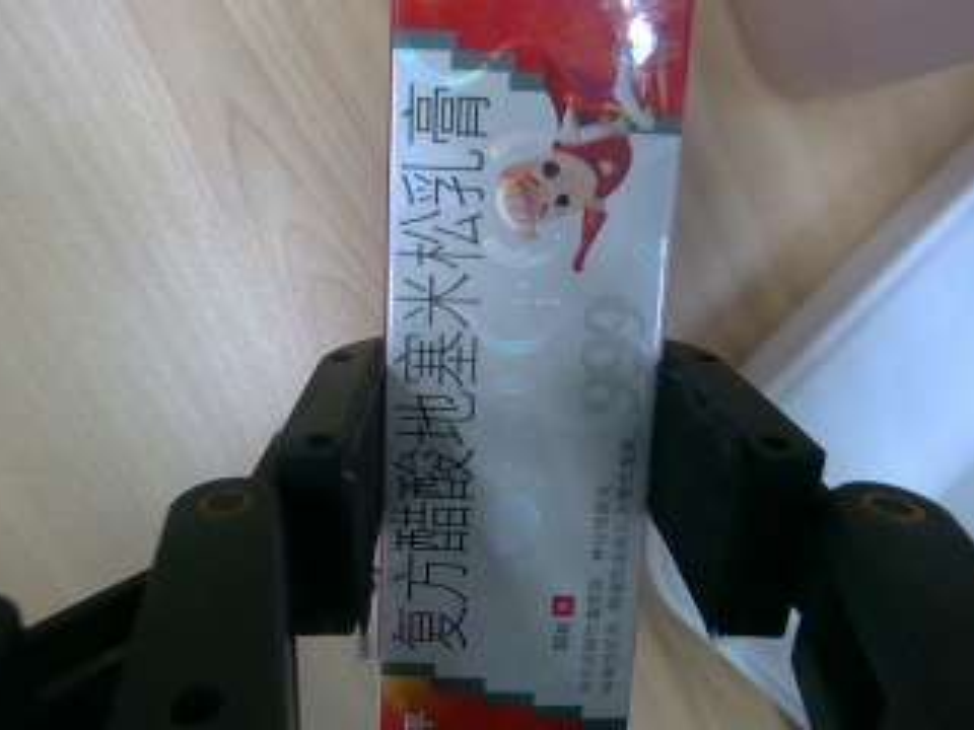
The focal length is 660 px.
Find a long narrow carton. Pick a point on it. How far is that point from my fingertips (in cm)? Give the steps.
Where the fingertips would meet: pixel (501, 403), depth ≈ 11.2 cm
Long narrow carton: pixel (537, 83), depth ≈ 8.6 cm
Ahead = object depth − fingertip depth = 8.6 − 11.2 = -2.6 cm
Right of the fingertips ≈ 0.3 cm
Down from the fingertips ≈ -4.3 cm
Total distance = √(ahead² + right² + down²) = √((-2.6)² + 0.3² + (-4.3)²) = 5.0 cm
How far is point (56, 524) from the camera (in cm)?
18.1
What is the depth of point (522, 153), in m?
0.088
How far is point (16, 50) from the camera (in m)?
0.160
